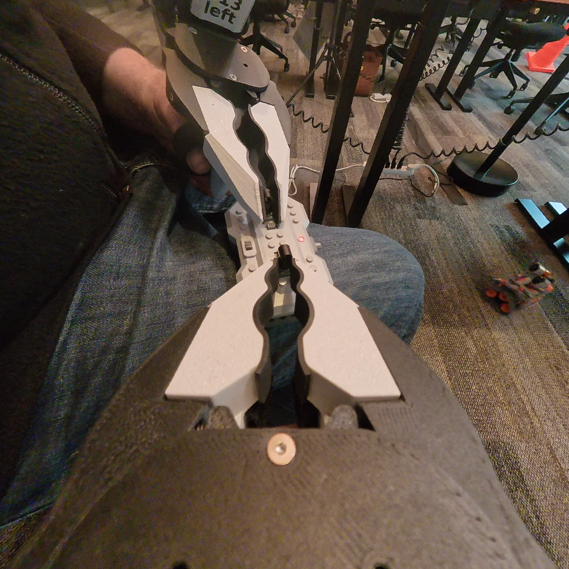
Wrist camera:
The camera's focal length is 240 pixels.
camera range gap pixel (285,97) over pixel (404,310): 1831 millimetres
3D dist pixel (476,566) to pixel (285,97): 2620 millimetres
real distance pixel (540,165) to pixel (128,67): 2538 millimetres
